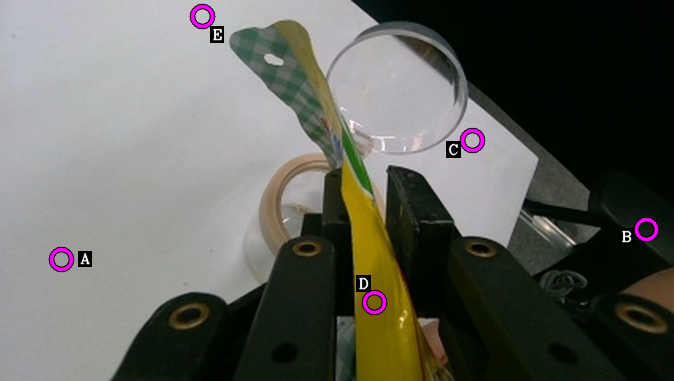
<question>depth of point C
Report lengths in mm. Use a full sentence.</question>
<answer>The camera sees point C at a depth of 421 mm.</answer>
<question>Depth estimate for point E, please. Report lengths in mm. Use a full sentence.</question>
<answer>Point E appears at a camera distance of 350 mm.</answer>
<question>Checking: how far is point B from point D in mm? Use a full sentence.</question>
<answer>The direct distance between point B and point D works out to 437 mm.</answer>
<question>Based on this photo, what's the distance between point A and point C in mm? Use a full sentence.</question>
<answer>A string stretched from point A to point C would measure 415 mm.</answer>
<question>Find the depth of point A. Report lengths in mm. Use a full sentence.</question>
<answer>Point A has a depth from the camera of 231 mm.</answer>
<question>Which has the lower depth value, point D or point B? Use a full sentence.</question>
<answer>Of point D and point B, the lower depth value goes to point D.</answer>
